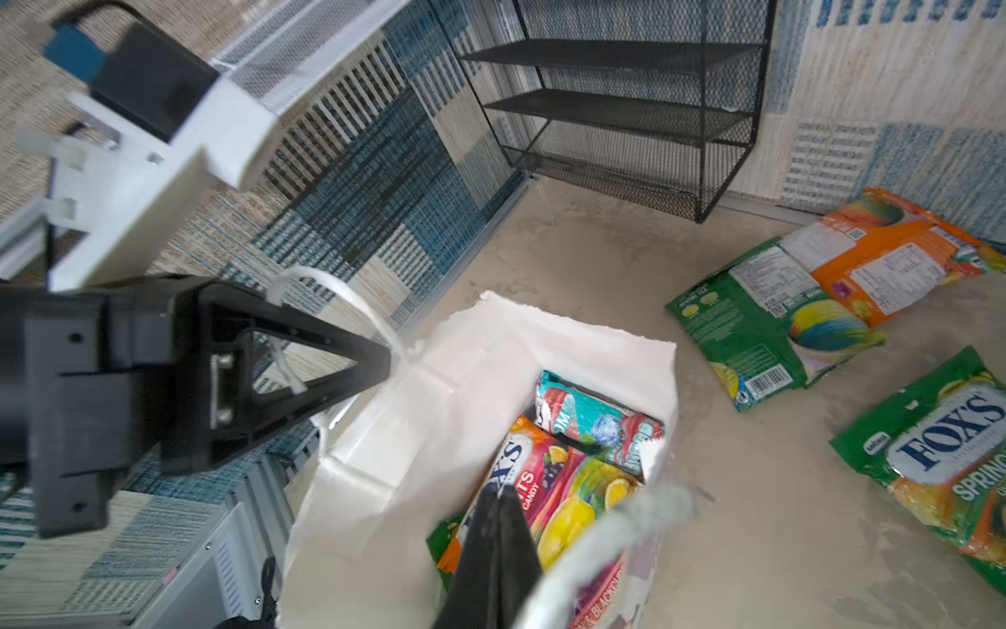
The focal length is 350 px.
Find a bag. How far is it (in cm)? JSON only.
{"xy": [406, 462], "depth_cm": 24.6}
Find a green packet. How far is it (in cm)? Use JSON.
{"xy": [773, 333], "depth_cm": 36.3}
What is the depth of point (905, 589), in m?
0.268
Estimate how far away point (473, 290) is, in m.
0.611
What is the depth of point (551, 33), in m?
0.523
